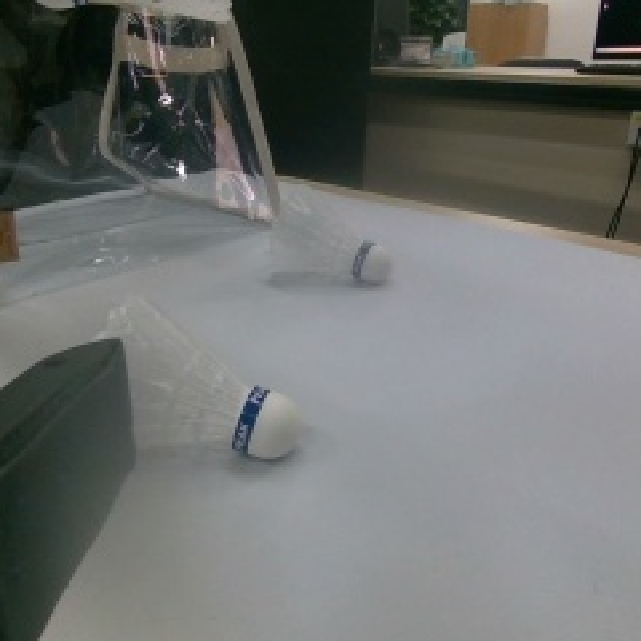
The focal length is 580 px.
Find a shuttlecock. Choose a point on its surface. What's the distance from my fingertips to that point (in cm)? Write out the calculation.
Where the fingertips would meet: pixel (400, 353), depth: about 11.2 cm
Shuttlecock: pixel (196, 407), depth: about 21.8 cm
Forward = object depth - fingertip depth = 21.8 - 11.2 = 10.6 cm
Right of the fingertips: about -6.8 cm
Down from the fingertips: about 2.6 cm
Straight-line distance = sqrt(forward^2 + right^2 + down^2) = sqrt(10.6^2 + (-6.8)^2 + 2.6^2) = 12.9 cm
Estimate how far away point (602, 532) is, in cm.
19.1
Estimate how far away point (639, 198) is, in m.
1.426
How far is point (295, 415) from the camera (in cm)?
22.2
